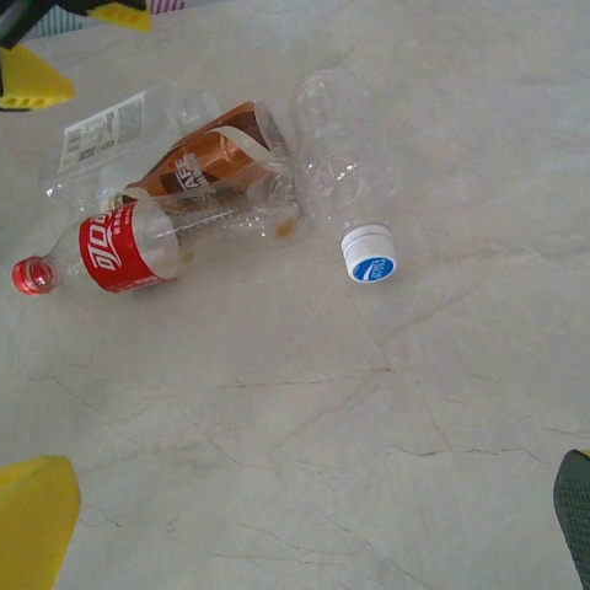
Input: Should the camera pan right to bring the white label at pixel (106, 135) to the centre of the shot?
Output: No.
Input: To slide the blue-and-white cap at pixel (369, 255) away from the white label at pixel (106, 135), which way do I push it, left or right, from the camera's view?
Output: Right.
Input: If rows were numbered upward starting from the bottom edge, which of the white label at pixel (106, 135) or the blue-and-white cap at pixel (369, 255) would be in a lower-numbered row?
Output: The blue-and-white cap.
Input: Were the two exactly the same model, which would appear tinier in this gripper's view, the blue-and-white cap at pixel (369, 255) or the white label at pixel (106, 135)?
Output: The white label.
